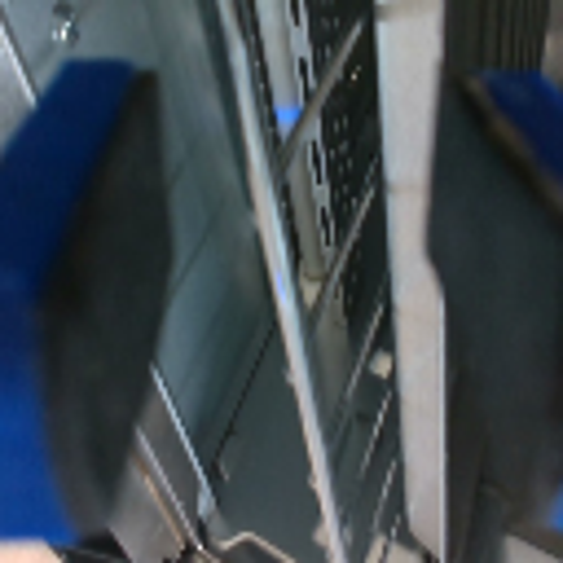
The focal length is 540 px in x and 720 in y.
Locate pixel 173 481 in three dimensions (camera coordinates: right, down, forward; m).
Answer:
(-0.037, 0.052, 0.188)

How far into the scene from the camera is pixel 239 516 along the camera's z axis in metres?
0.208

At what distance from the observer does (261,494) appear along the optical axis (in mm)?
211

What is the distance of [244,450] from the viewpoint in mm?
223

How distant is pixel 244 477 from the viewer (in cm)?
21.7

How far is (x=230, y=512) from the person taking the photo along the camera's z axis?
210 mm

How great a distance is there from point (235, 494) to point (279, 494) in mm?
18

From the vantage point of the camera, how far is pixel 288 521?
203mm

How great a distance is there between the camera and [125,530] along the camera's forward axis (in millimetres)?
179

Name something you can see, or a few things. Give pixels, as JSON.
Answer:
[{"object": "pale vertical strip", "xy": [406, 266]}]

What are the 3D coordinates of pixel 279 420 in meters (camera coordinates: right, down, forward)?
(-0.001, 0.044, 0.228)

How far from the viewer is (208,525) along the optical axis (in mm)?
209
